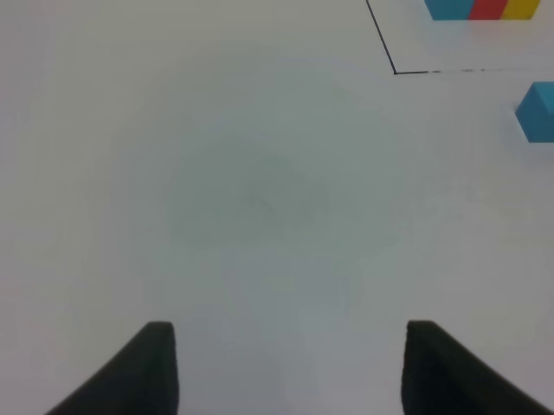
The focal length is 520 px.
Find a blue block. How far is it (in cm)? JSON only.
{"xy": [537, 113], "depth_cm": 50.3}
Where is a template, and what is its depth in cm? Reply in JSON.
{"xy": [459, 47], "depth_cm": 58.2}
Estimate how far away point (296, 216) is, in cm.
43.2
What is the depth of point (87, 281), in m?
0.384
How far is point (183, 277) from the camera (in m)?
0.391
